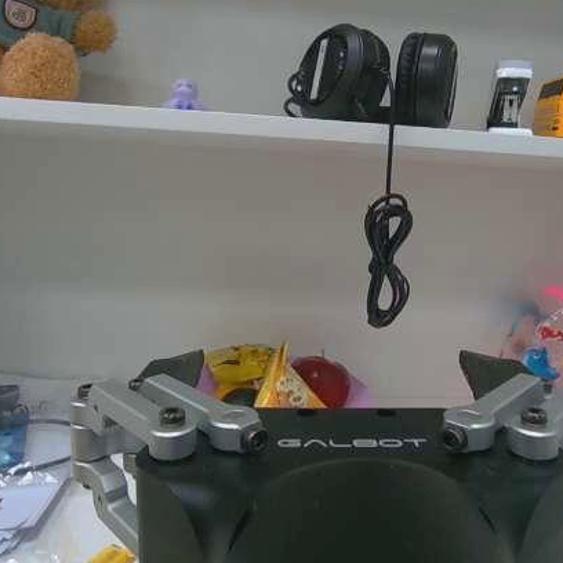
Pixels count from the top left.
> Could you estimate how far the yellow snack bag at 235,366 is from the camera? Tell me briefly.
Along the camera's viewing axis, the yellow snack bag at 235,366 is 62cm out.
